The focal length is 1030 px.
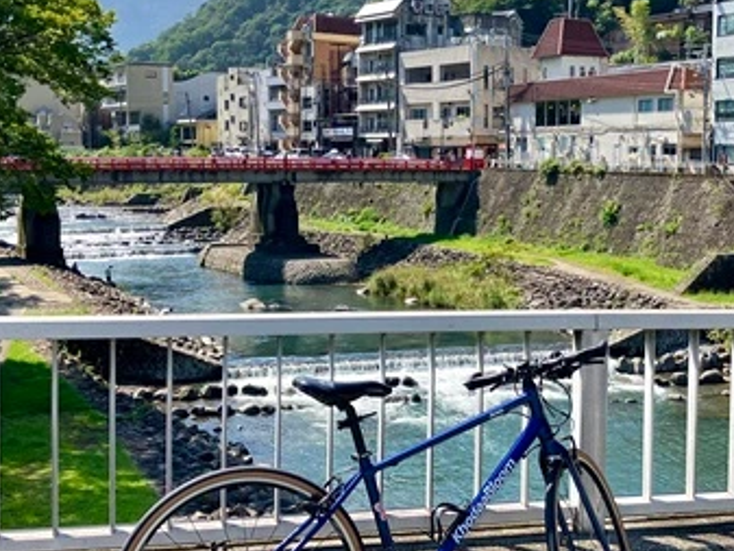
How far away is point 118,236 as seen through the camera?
55.1 metres

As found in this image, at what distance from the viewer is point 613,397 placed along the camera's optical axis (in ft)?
63.4

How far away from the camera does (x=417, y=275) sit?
35.9 metres

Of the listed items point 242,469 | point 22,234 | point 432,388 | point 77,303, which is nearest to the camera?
point 242,469

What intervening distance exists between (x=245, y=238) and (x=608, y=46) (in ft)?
105

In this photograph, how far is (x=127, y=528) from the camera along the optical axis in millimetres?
3471

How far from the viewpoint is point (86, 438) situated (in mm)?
12152

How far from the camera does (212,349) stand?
23.7 meters

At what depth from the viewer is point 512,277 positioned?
33.8 meters

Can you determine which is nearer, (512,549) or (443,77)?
(512,549)

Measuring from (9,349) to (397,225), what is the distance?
34723 millimetres

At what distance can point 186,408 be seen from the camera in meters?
17.9

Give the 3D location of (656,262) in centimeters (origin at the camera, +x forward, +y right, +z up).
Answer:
(3340, 959, 43)

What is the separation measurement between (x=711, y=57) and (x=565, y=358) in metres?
43.9

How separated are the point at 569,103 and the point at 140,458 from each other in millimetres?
41066

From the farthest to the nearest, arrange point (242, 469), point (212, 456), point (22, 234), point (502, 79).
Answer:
1. point (502, 79)
2. point (22, 234)
3. point (212, 456)
4. point (242, 469)

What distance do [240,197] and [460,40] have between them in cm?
1612

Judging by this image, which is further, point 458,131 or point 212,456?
point 458,131

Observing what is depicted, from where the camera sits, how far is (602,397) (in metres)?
3.59

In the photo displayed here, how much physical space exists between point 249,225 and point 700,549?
1923 inches

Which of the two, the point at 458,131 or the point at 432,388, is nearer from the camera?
the point at 432,388

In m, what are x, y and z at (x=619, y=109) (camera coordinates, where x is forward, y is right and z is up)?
(46.79, 11.73, 7.70)

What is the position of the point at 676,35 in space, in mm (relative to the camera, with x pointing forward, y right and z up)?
(56826, 17559, 13629)
